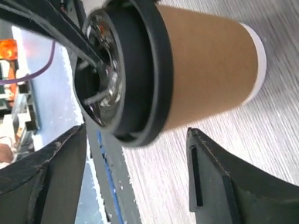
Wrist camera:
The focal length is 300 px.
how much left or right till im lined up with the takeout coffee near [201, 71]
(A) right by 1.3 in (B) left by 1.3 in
A
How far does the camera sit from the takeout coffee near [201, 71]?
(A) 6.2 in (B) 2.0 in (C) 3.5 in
A
